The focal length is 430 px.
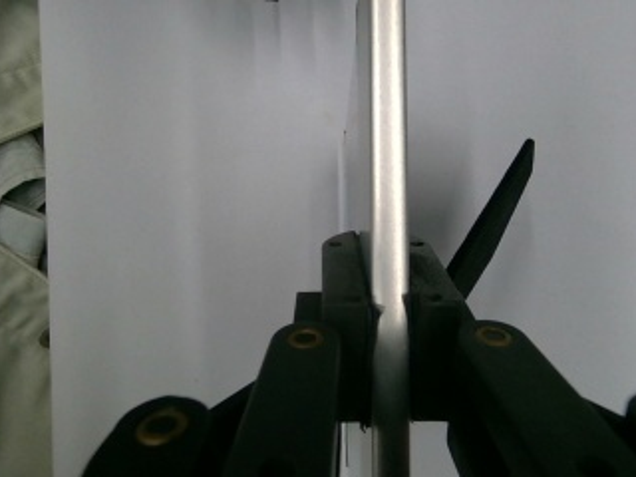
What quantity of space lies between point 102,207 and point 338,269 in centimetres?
20.5

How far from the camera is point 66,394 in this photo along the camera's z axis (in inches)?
9.88

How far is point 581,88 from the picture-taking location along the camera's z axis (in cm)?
23.8

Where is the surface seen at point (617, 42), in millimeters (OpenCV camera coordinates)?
(170, -111, 237)

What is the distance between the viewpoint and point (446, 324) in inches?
3.03

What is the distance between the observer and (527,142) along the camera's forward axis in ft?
0.777

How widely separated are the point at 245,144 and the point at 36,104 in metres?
0.162

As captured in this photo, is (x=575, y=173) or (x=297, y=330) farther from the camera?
(x=575, y=173)

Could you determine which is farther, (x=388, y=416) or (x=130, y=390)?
(x=130, y=390)

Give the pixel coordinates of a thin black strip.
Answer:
[493,223]

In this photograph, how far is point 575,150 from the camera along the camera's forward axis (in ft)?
0.778

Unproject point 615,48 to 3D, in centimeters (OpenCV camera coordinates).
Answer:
(16.9, -10.8, 23.7)

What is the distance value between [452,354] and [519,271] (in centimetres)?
18.5

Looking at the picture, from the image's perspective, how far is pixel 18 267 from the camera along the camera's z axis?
292mm

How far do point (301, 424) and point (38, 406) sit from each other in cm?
31.9

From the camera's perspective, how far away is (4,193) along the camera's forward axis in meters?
0.284

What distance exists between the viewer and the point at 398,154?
0.270ft
